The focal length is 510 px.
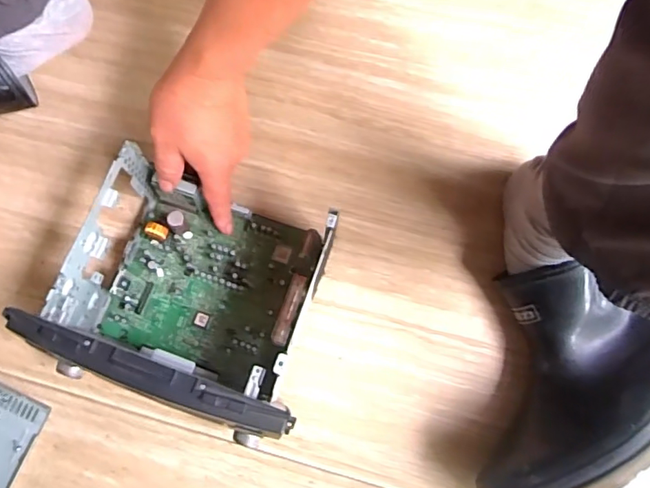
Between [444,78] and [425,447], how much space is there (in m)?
0.361

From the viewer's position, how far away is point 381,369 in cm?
47.0

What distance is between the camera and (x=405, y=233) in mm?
502

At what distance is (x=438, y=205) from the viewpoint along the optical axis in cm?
51.1

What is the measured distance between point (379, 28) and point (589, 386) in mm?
400

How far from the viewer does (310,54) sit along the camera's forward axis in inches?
21.10

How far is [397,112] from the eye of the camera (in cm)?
53.4

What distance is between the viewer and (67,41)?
513 millimetres

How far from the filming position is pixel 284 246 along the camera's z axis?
47.5 cm

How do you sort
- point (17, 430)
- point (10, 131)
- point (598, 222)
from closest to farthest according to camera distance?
1. point (598, 222)
2. point (17, 430)
3. point (10, 131)

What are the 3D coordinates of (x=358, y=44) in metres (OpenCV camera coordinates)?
(0.035, -0.212, 0.543)

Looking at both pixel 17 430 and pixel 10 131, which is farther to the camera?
pixel 10 131

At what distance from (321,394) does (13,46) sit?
1.442ft

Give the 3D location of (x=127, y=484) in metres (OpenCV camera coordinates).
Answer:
(-0.173, 0.211, 0.434)

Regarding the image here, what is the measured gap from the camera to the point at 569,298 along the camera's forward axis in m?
0.444

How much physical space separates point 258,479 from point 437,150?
356mm

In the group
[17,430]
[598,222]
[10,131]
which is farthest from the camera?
[10,131]

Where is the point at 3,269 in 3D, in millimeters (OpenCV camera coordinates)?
(-313, 25, 476)

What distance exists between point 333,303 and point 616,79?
31.0 cm

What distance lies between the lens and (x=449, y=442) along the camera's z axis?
45.4 centimetres

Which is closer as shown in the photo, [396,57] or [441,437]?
[441,437]

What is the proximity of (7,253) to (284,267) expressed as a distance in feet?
0.898
